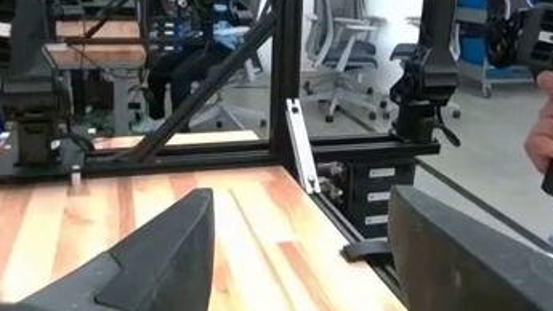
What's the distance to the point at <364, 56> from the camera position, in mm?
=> 4014 mm.
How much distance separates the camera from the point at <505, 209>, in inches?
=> 108.2 in.
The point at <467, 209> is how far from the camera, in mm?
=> 2752 mm.
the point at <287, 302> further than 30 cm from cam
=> Yes.
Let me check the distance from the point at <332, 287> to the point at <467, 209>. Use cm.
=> 242.5 cm.
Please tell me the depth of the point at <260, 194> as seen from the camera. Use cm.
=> 72.0 cm.
